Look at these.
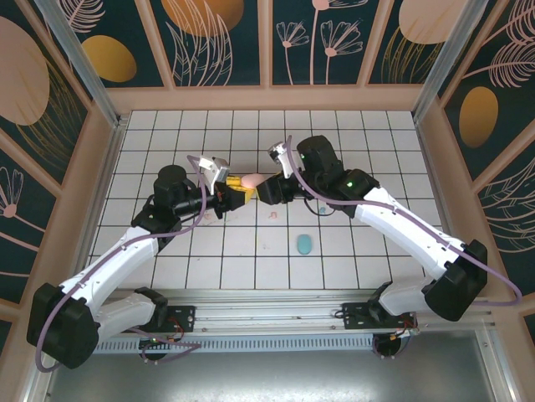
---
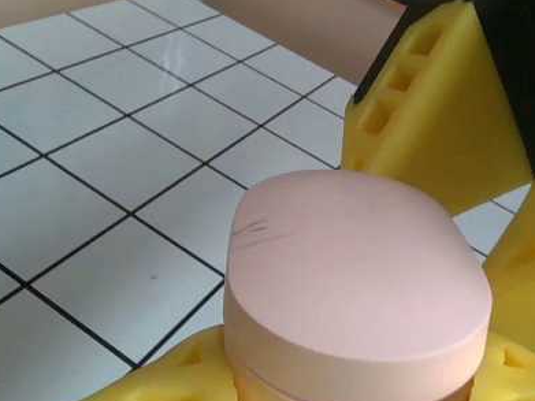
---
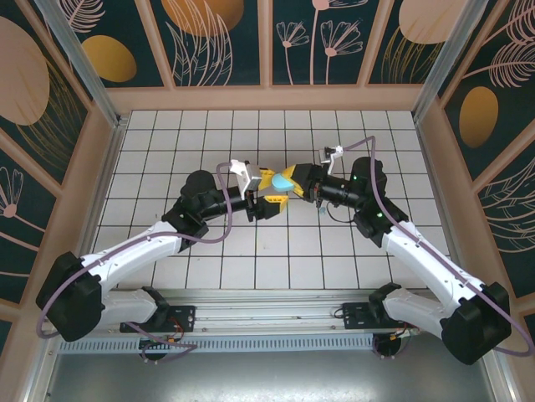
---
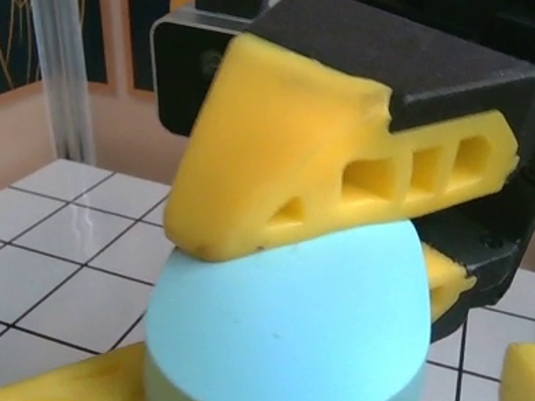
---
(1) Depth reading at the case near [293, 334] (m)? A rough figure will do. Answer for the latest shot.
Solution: 0.07m
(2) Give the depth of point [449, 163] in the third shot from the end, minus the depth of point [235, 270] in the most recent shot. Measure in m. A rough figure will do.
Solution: 0.05m
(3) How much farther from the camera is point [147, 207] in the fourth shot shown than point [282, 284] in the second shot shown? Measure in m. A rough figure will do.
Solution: 0.64m
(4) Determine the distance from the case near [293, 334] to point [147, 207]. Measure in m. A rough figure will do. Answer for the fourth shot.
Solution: 0.67m
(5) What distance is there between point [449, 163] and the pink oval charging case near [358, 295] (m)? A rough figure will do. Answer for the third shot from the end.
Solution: 0.07m
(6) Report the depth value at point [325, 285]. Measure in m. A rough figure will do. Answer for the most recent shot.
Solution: 0.08m
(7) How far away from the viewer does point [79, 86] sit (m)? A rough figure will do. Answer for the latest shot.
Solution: 0.81m
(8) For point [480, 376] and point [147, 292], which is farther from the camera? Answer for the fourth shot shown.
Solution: Point [147, 292]
